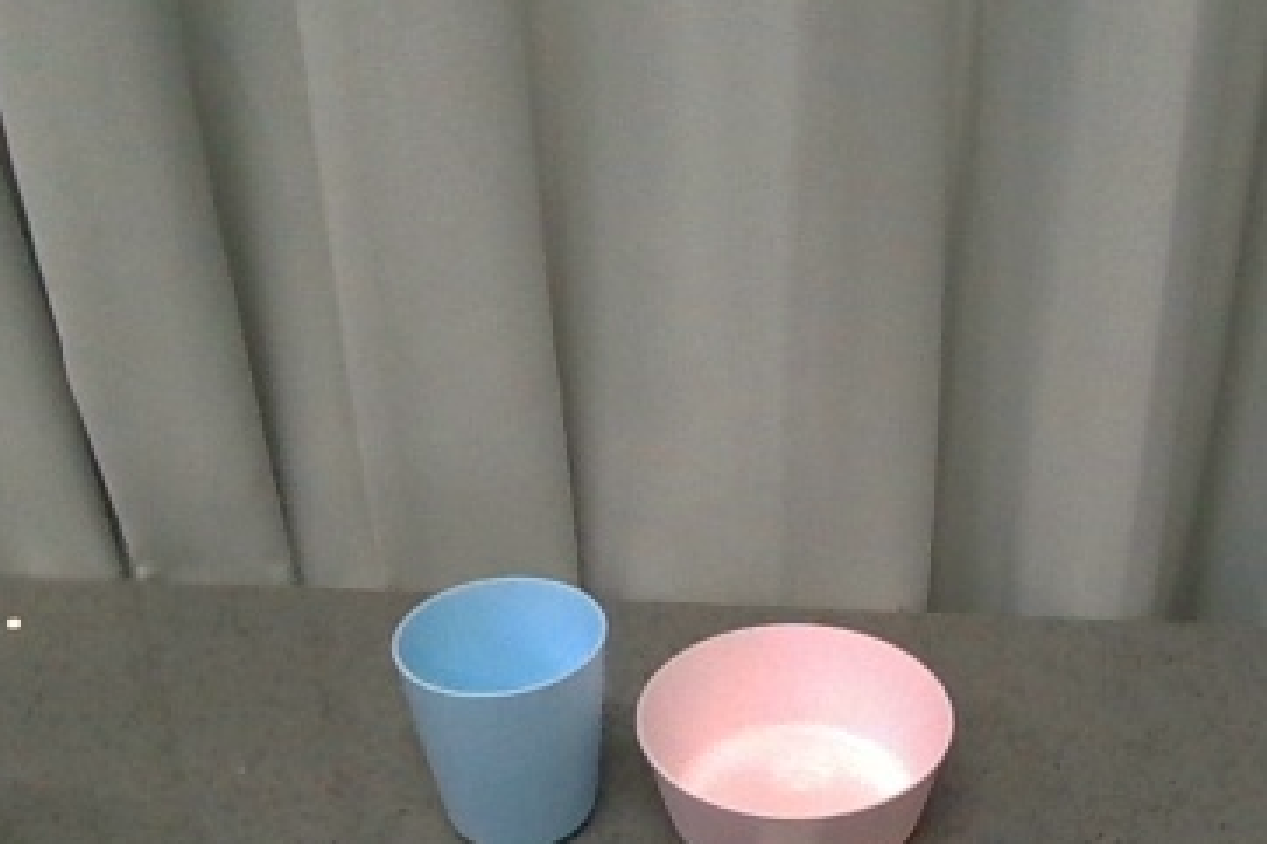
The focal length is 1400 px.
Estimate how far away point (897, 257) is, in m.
0.598
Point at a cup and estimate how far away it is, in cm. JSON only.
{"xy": [502, 660], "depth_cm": 55.0}
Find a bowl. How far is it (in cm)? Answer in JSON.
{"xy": [796, 740], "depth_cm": 58.1}
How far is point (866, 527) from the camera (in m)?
0.664
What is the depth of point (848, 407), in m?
0.629
